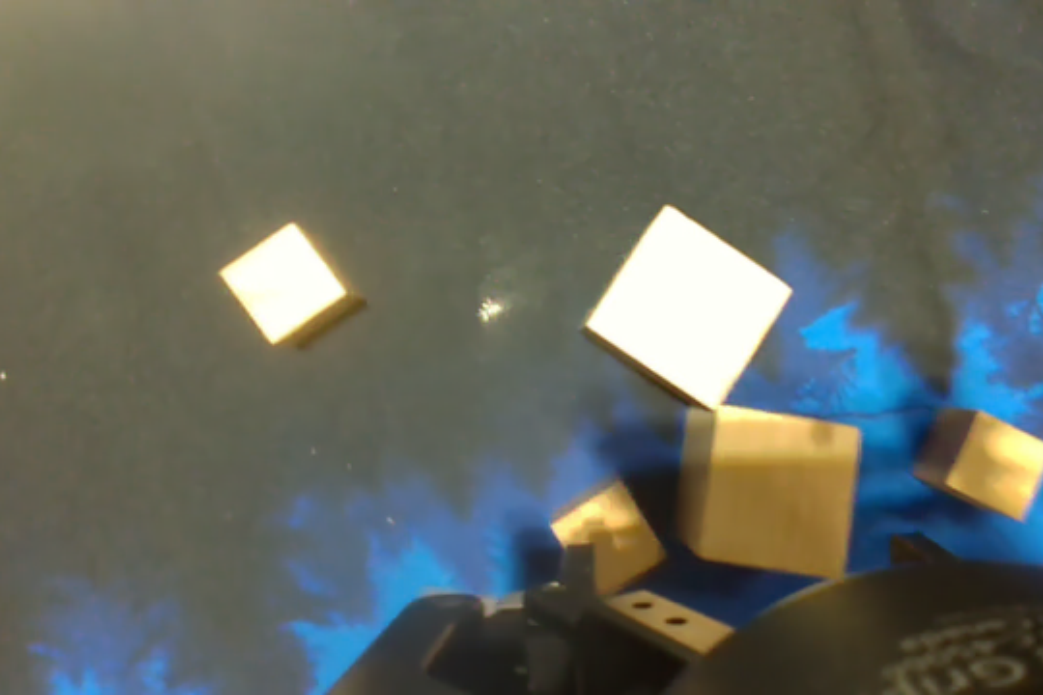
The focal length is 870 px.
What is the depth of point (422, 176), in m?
0.328
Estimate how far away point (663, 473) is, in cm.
33.3
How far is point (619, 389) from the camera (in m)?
0.332
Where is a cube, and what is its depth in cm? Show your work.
Position in the image: (982, 460)
Endpoints: (966, 501), (1002, 422)
Apparent span = √((1002 − 966)² + (501 − 422)²) = 87 px
True span ≈ 3.1 cm
Depth = focal length × true span ÷ apparent span = 870 × 3.1 ÷ 87 = 31.0 cm
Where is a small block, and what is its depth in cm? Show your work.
Position in the image: (630, 551)
Endpoints: (584, 500), (632, 579)
Apparent span = √((632 − 584)² + (579 − 500)²) = 92 px
True span ≈ 3.2 cm
Depth = focal length × true span ÷ apparent span = 870 × 3.2 ÷ 92 = 30.3 cm
